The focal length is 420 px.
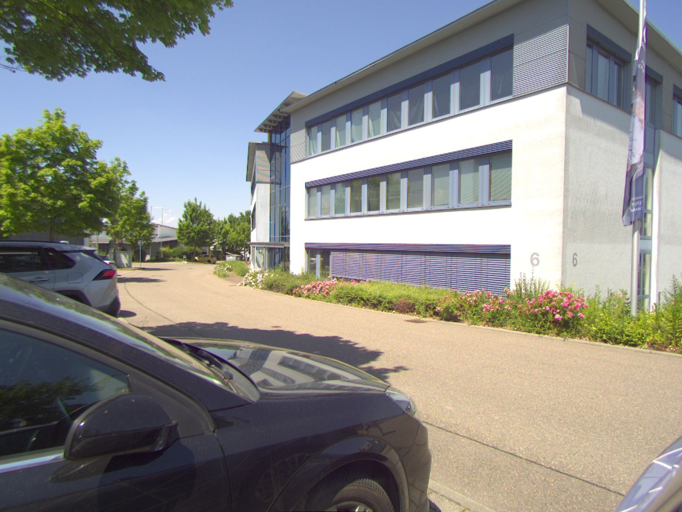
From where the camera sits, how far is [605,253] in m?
13.9

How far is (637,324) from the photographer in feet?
27.2

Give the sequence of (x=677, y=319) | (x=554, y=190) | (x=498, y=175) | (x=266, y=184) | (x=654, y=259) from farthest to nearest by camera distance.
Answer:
(x=266, y=184)
(x=654, y=259)
(x=498, y=175)
(x=554, y=190)
(x=677, y=319)

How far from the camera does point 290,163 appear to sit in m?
24.2

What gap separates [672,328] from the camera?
7.64 meters

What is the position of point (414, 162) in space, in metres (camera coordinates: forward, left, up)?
(16.79, -2.91, 3.54)

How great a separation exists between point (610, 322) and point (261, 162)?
89.2 ft

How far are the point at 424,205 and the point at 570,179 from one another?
17.7 ft

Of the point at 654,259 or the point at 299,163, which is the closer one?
the point at 654,259

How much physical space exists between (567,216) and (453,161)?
4.58 metres

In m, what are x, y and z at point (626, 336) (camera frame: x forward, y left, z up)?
(7.90, -5.20, -1.40)

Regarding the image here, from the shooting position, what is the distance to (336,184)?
21260mm

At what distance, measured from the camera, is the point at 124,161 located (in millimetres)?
37583

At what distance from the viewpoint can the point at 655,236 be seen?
55.5ft

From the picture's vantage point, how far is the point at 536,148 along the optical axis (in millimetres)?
12858

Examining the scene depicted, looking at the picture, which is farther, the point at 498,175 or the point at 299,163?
the point at 299,163

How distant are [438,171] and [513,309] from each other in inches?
310

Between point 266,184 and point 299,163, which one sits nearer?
point 299,163

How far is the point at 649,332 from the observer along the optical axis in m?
7.87

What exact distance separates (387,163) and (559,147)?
7.13 metres

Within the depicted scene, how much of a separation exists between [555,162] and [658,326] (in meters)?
5.94

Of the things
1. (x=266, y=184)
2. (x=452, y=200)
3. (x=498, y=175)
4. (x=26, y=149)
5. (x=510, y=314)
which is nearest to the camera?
(x=510, y=314)

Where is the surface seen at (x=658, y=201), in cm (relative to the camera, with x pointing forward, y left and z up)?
(1692, -1239, 204)
